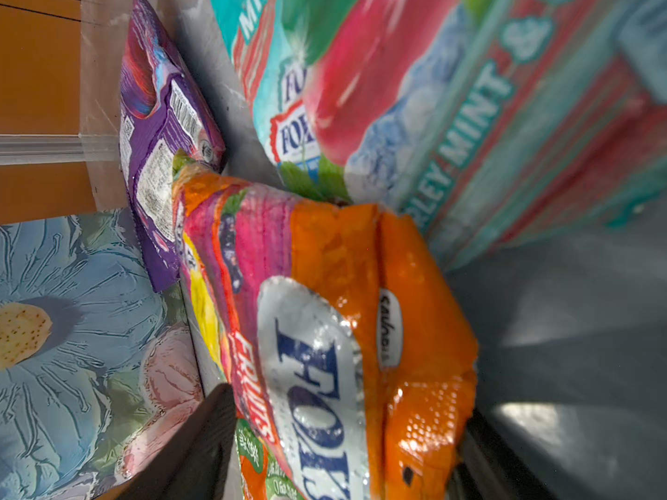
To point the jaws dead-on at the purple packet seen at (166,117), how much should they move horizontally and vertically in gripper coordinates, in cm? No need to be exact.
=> Left 10 centimeters and up 5 centimeters
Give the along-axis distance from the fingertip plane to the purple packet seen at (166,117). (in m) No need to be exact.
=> ~0.14 meters
